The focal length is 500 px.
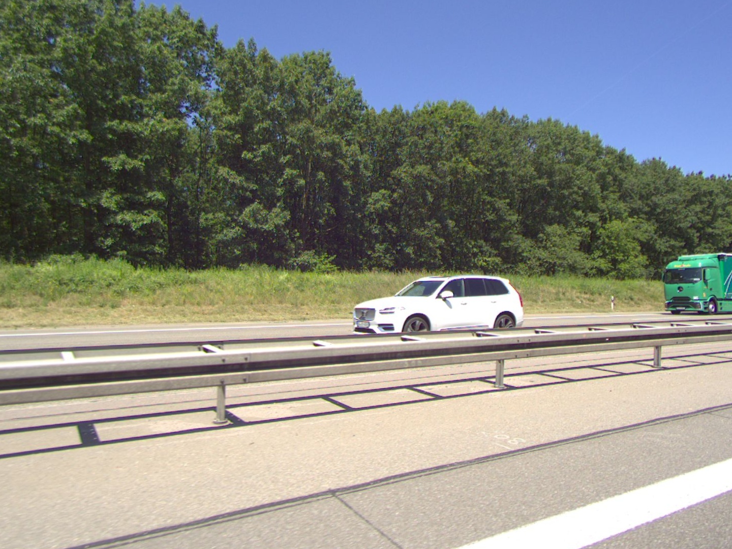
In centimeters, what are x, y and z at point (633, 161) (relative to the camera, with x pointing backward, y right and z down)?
(-7944, 4041, -1651)

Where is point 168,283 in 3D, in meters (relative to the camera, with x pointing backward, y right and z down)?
(-25.13, -10.24, 0.48)

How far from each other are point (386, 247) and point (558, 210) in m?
22.5

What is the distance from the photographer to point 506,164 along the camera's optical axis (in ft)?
188

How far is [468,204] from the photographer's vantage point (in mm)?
60309

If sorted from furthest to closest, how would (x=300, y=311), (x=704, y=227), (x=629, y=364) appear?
(x=704, y=227), (x=300, y=311), (x=629, y=364)

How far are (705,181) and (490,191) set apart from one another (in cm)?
3614

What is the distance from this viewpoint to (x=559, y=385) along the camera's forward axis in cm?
715

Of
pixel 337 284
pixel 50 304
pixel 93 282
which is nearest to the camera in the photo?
pixel 50 304

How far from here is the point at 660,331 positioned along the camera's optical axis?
8979 millimetres

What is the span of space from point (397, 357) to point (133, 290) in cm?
2133

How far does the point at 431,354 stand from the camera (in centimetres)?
605

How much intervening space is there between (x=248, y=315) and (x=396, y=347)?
19.4 meters

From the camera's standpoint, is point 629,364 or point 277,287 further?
point 277,287

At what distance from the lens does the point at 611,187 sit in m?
67.4

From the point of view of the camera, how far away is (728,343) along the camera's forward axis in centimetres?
1273

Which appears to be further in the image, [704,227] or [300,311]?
[704,227]

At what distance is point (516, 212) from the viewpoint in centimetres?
5855

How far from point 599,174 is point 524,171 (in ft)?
41.9

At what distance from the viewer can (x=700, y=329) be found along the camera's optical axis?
9800 millimetres

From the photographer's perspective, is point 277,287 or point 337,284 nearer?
point 277,287

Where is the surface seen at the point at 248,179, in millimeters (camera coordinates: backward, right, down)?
(-38265, -9135, -7137)

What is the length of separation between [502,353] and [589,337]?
1.93m
